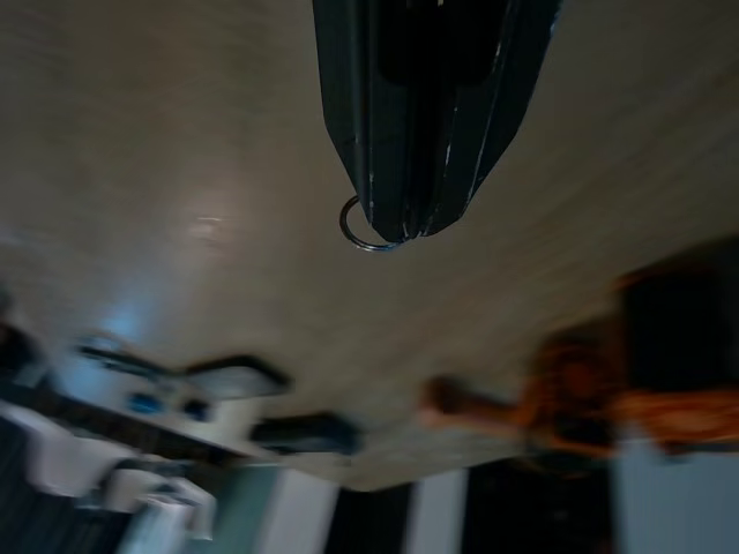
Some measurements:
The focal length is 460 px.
[request] Estimate the distance from the camera to pixel (229, 350).
[reply] 50.0 cm.
[request] Pixel (525, 254) and pixel (646, 194): which one is nearer to the camera?
[reply] Pixel (646, 194).
[request] For this image, determine the depth of pixel (374, 343).
[reply] 41.9 cm.
[request] Which is farther from the spot the photo was taken from, pixel (286, 284) or pixel (662, 268)?
[reply] Pixel (286, 284).
[request] Does pixel (438, 226) fall at a range of less than 5 cm from the camera? (Y/N)
[reply] N.
[request] What is the true 3D distance from pixel (525, 254) to pixel (229, 350)?
[reply] 34.7 cm.
